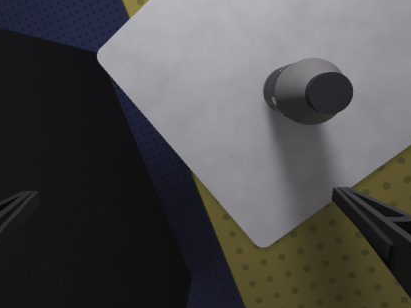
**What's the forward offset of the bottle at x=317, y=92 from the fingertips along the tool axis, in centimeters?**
approximately 12.4 cm

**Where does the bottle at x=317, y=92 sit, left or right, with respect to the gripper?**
right

